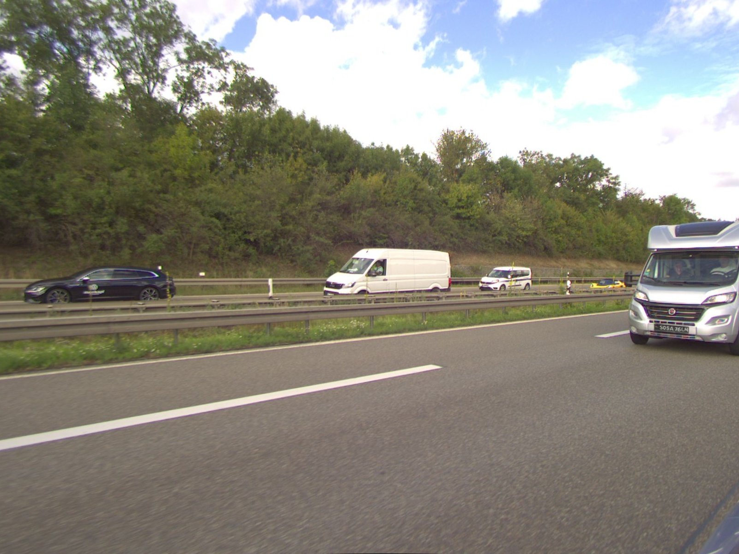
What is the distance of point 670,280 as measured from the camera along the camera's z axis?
31.2ft

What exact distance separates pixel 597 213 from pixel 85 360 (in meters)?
71.7

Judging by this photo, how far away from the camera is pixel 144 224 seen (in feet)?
82.9

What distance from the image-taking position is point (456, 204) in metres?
44.2

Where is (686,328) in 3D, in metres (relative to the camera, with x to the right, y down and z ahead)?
(6.23, 0.97, 8.81)

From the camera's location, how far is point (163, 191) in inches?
1085

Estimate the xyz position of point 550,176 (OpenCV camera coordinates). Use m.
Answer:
(26.34, -14.03, 65.47)

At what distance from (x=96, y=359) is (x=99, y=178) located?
2051cm

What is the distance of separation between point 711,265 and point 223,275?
2249 cm

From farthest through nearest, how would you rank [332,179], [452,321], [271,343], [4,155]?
1. [332,179]
2. [4,155]
3. [452,321]
4. [271,343]

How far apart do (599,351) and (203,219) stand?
79.3 feet

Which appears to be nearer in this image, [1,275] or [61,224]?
[1,275]

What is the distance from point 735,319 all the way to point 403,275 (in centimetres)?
1357

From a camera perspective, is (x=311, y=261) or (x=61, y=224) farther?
(x=311, y=261)

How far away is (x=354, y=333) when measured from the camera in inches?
438

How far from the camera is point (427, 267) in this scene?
21.8m

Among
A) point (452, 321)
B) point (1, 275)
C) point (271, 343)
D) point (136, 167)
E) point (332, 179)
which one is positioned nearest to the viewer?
point (271, 343)

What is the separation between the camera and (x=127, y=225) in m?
23.9

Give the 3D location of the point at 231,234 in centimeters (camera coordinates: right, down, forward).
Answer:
(-830, -247, 2792)

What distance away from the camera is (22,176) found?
21540 millimetres

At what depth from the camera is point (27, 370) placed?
277 inches

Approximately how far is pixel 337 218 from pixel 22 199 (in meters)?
18.5
